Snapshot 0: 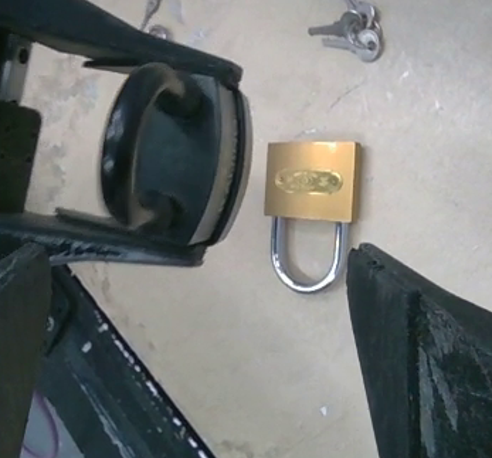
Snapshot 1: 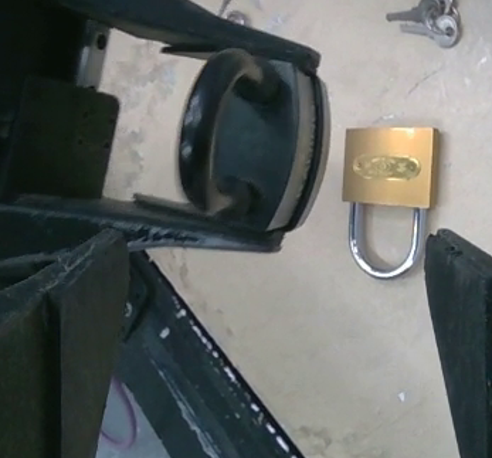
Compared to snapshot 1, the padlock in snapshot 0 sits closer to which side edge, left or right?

Left

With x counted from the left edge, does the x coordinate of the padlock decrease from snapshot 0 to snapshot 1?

No

